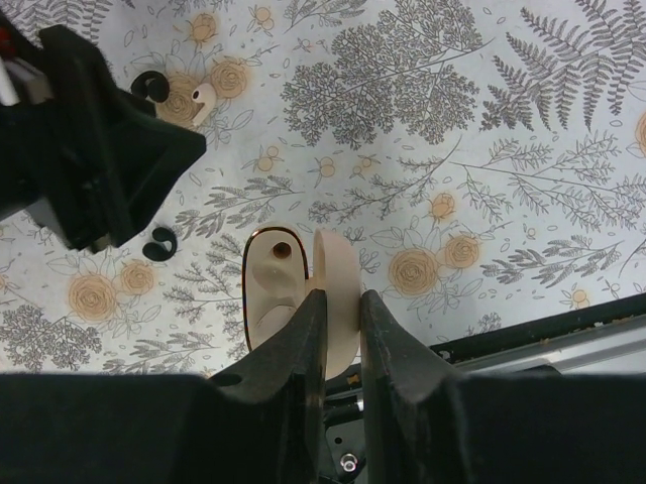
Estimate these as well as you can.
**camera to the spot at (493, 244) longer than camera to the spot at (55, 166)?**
yes

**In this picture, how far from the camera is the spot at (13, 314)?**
369 mm

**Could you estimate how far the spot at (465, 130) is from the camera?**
324 mm

